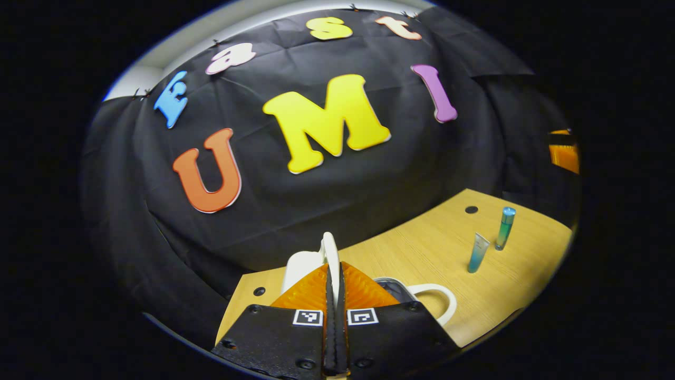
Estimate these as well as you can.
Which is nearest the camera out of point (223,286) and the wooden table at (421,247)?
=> the wooden table at (421,247)
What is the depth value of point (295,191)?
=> roughly 52.2 cm
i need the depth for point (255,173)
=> roughly 49.0 cm
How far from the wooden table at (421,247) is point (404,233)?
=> roughly 10.7 cm
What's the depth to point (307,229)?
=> roughly 56.4 cm
